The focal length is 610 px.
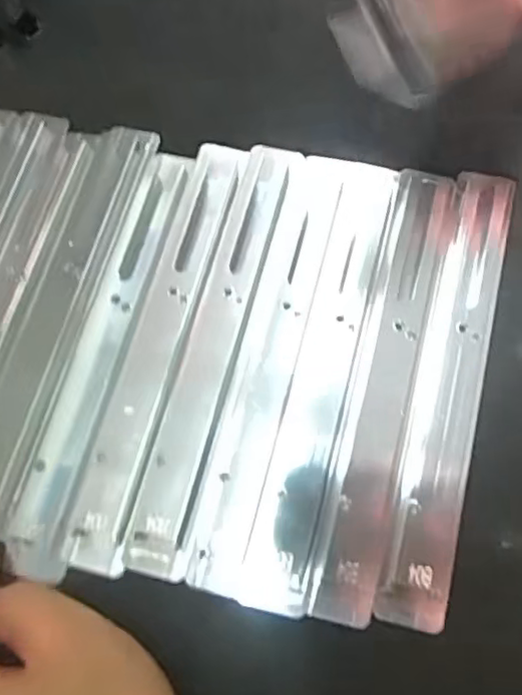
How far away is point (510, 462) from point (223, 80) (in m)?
0.25

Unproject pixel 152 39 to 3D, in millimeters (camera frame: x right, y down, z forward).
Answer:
(-61, -175, 359)

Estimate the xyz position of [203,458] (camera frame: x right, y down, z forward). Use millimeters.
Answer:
(-24, 47, 260)

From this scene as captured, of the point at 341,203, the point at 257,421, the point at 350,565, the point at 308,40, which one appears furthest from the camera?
the point at 308,40

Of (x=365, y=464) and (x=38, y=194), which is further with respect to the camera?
(x=38, y=194)

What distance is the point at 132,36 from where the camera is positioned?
1.181ft

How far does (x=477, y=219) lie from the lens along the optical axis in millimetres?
279

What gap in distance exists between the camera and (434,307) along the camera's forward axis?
0.883ft

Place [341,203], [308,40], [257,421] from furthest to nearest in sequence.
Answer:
[308,40], [341,203], [257,421]

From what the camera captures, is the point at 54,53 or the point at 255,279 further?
the point at 54,53

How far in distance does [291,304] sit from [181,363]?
0.182ft

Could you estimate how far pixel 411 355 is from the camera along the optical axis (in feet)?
0.87

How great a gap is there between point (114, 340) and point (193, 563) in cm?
10.3

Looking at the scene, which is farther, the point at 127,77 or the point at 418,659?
the point at 127,77

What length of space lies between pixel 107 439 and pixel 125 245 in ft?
0.30

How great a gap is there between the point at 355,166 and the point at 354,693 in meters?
0.24

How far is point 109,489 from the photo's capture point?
259 mm

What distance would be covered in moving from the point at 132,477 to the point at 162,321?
0.231ft

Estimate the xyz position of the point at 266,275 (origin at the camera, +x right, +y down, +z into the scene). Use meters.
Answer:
(0.003, -0.033, 0.287)

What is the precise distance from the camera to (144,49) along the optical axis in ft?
1.17

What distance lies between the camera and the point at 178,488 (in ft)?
0.84

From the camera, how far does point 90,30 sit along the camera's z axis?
1.194 feet

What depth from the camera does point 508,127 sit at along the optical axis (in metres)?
0.31
